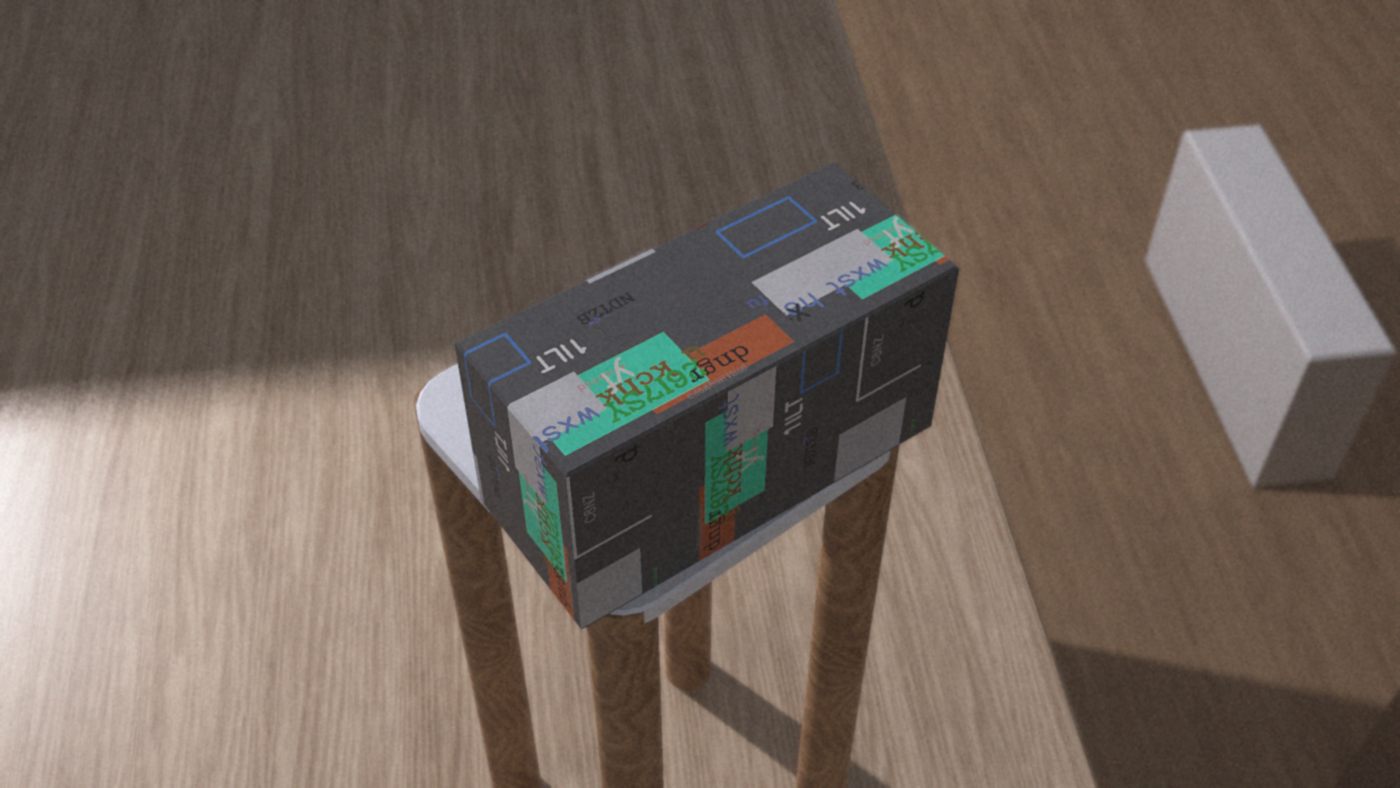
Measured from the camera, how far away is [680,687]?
696 mm

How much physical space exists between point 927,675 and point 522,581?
0.20 meters

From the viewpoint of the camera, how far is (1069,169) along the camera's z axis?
7.487 ft

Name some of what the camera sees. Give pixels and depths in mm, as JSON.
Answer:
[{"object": "box", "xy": [705, 386], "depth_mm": 386}]

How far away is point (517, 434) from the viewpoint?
1.264 feet

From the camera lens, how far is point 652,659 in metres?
0.45

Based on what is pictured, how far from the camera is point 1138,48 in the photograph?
2483 mm

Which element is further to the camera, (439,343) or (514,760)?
(439,343)

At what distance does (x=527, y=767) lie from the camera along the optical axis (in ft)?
2.08

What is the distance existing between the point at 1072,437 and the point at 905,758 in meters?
1.32

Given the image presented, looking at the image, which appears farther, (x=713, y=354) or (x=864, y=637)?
(x=864, y=637)

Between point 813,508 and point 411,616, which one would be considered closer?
point 813,508

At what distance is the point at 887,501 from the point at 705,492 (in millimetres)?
95

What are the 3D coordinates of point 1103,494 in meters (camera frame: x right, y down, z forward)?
(0.494, 0.123, 1.875)

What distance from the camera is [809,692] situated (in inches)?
22.71

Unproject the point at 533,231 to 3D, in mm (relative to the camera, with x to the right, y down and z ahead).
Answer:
(-98, -95, 901)

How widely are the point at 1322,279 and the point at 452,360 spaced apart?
129.4cm

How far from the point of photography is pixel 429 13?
1.05m
